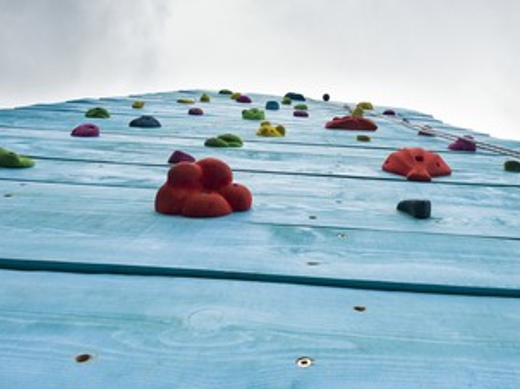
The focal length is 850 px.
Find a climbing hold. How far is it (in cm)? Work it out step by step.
Position in the image: (201, 191)
Endpoints: (158, 191), (251, 194)
Size in the image = sqrt((251 - 158)^2 + (194 - 191)^2) = 93 px
Physical size: about 17.5 cm
Depth = focal length * physical size / size in the image = 850 * 17.5 / 93 = 159.9 cm
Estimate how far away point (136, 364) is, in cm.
107.7
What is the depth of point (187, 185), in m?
1.60
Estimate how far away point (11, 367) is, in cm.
106.4
